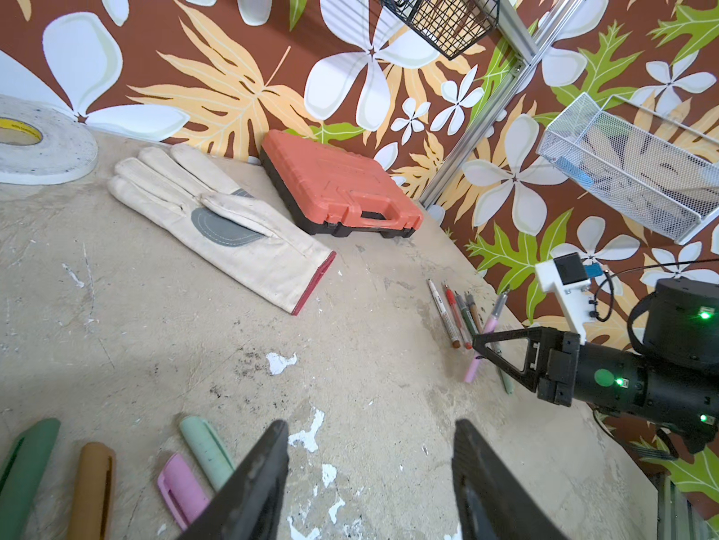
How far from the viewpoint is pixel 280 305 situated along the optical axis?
321 millimetres

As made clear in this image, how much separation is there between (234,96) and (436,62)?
379mm

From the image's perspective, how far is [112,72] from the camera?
1.209ft

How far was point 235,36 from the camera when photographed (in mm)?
399

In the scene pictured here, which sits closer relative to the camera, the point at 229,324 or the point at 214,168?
the point at 229,324

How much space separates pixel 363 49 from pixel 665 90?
53.6 centimetres

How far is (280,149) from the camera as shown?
0.461 metres

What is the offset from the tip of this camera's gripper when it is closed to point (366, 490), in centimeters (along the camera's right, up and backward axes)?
(0.2, -12.1, -15.6)

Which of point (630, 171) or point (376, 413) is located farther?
point (630, 171)

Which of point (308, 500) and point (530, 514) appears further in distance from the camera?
point (308, 500)

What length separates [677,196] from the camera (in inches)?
19.70

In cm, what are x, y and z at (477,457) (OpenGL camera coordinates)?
(3.0, -4.5, -7.7)

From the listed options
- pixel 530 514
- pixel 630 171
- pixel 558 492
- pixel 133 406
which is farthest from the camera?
pixel 630 171

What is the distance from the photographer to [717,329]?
227 mm

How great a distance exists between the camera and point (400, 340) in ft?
1.298

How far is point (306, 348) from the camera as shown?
0.313m

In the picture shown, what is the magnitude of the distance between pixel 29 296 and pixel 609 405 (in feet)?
1.595

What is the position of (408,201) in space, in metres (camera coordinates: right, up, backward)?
(0.098, 0.126, -0.590)

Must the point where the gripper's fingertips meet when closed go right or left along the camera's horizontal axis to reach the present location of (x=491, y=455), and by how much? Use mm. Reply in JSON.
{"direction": "right", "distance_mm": 30}

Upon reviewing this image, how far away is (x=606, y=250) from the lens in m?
0.576

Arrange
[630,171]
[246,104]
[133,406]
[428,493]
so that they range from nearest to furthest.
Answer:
[133,406] → [428,493] → [246,104] → [630,171]

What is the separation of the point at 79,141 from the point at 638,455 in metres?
0.965

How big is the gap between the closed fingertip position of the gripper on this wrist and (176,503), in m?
0.169

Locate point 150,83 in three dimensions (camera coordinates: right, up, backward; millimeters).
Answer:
(-265, 222, -393)

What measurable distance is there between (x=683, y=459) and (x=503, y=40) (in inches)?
31.91

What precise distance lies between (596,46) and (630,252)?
392 millimetres

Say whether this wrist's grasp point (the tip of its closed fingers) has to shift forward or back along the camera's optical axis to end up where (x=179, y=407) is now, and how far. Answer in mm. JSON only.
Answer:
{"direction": "forward", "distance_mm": 129}
